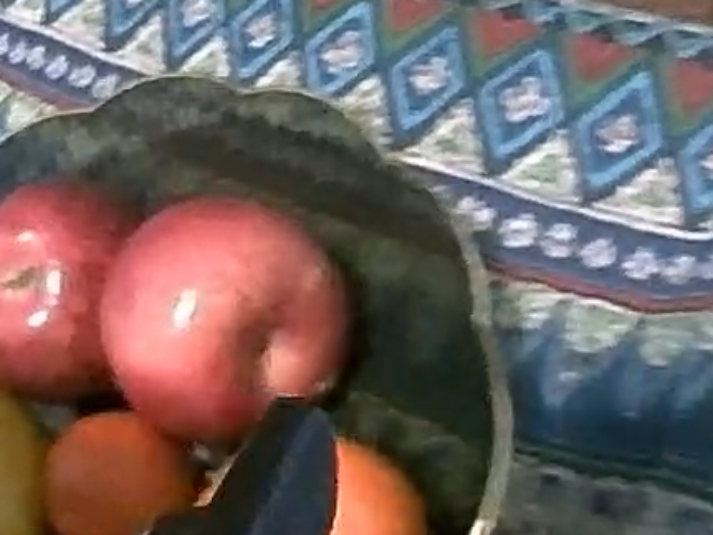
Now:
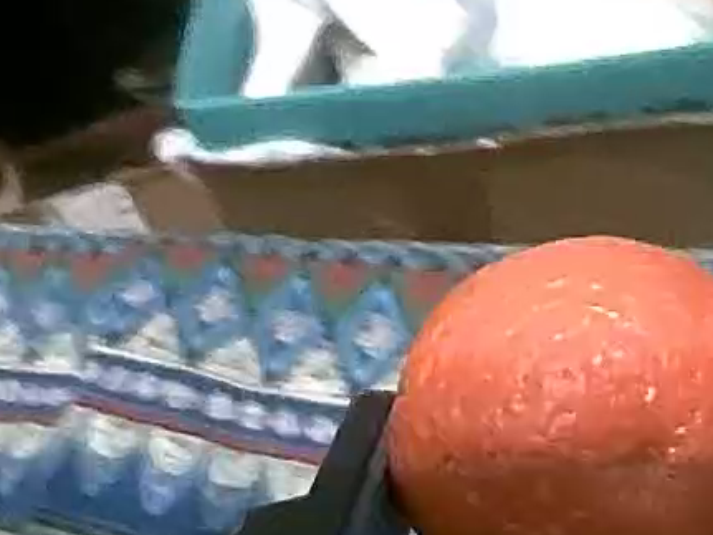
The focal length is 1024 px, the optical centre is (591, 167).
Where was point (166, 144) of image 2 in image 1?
out of view
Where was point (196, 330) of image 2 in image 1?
out of view
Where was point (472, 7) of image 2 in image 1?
out of view
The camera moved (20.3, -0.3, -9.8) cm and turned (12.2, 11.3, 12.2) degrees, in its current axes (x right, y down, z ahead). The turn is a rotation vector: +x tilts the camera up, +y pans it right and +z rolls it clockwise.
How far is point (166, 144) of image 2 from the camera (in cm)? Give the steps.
Match in image 1: out of view, so can't triangulate
Estimated depth ≈ 58.3 cm
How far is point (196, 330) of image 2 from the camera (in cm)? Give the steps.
Match in image 1: out of view, so can't triangulate
Estimated depth ≈ 39.5 cm
